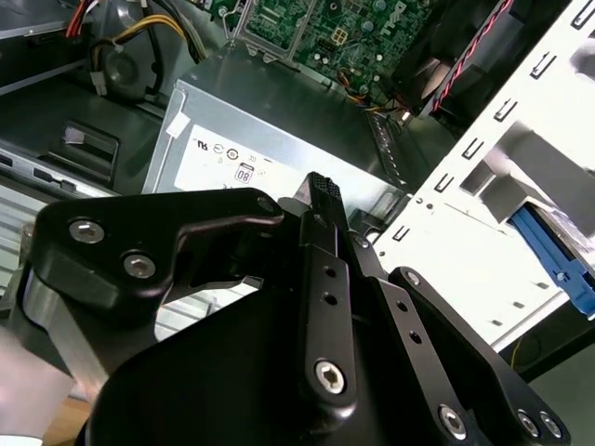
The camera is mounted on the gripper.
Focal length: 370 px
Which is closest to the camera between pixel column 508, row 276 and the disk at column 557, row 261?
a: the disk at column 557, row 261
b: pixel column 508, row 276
a
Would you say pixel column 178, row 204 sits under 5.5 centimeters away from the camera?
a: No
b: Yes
a
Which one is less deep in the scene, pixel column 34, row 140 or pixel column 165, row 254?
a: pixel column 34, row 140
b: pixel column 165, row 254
b
